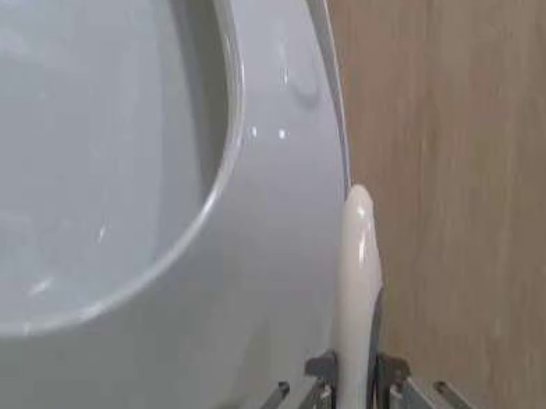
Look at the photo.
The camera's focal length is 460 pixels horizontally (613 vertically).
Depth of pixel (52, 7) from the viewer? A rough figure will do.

28 centimetres

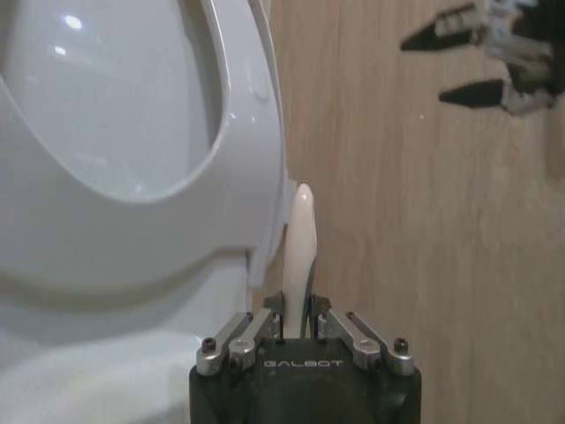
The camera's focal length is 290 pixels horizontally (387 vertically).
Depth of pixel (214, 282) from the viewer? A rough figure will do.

33 centimetres

